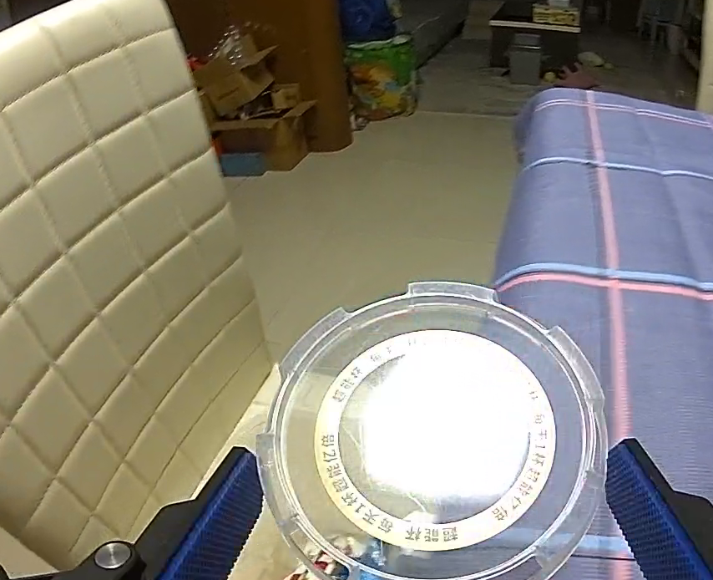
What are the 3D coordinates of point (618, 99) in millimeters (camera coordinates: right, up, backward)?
(311, 239, -537)

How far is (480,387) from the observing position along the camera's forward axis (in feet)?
0.393

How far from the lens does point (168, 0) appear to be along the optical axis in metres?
2.105

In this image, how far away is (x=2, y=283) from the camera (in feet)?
1.037

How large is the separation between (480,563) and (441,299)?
0.070 meters

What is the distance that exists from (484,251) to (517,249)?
1339mm

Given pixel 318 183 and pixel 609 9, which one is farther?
pixel 609 9

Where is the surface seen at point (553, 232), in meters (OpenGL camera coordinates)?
(0.131, 0.039, -0.324)

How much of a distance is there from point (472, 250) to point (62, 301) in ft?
4.640

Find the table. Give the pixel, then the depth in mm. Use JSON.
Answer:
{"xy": [685, 246], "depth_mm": 297}

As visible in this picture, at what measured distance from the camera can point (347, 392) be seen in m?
0.124

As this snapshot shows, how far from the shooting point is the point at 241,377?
61.6 centimetres

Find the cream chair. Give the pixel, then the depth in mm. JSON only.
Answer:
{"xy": [17, 246], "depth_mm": 327}

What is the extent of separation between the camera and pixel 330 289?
5.125ft

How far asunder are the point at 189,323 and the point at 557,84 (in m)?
3.064

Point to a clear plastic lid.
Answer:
[435,455]

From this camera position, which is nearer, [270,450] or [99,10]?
[270,450]

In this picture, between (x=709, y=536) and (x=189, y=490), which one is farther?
(x=189, y=490)

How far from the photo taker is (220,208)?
1.717ft

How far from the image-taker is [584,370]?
0.120 metres
